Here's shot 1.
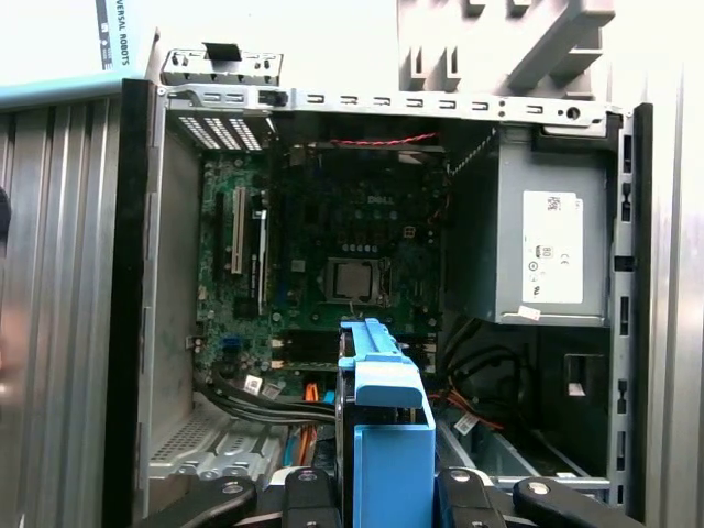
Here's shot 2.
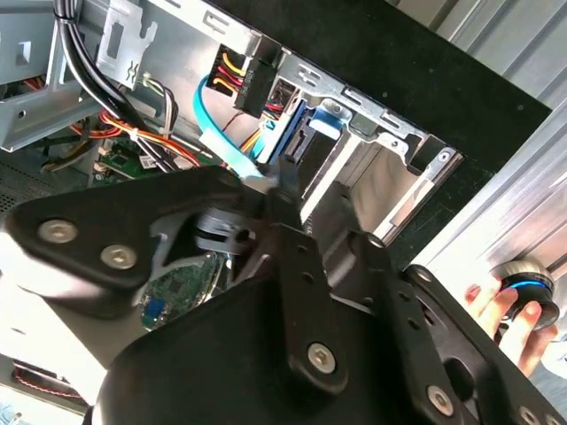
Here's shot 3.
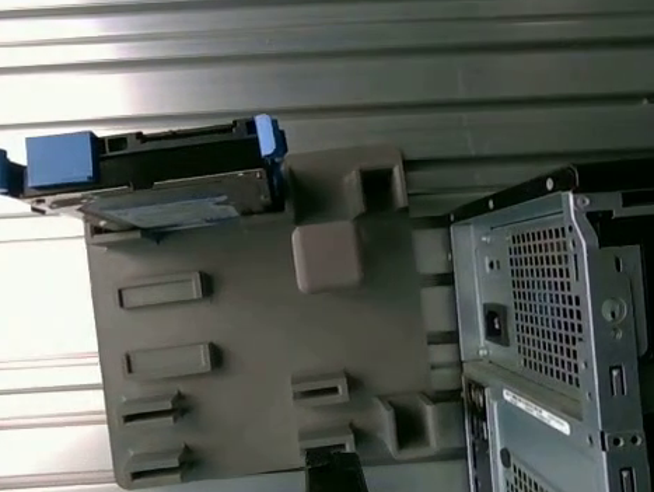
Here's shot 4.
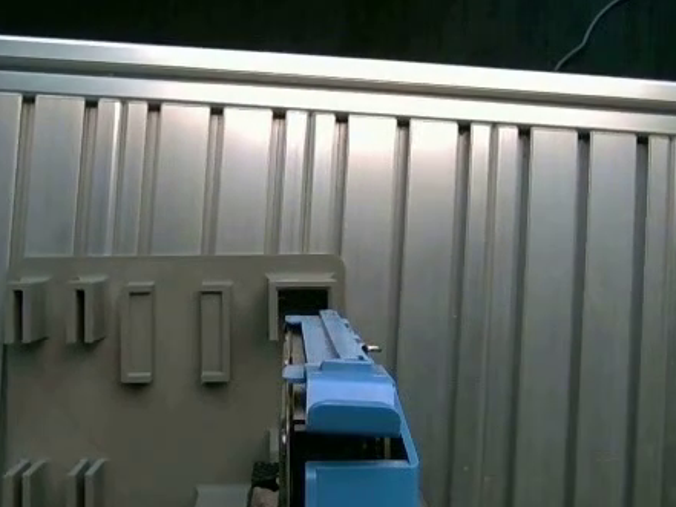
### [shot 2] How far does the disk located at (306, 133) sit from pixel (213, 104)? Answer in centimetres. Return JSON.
{"result_cm": 18.3}

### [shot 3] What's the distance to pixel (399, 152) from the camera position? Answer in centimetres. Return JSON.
{"result_cm": 38.1}

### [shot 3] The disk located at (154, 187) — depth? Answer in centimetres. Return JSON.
{"result_cm": 22.3}

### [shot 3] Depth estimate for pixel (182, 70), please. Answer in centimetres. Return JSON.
{"result_cm": 37.7}

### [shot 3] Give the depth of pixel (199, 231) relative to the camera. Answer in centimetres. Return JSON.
{"result_cm": 36.5}

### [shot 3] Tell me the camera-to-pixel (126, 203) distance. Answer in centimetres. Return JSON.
{"result_cm": 24.8}

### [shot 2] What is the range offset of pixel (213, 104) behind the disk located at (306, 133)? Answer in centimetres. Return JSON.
{"result_cm": 15.2}

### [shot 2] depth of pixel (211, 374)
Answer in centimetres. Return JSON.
{"result_cm": 6.0}

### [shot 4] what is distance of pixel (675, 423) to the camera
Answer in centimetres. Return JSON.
{"result_cm": 40.8}

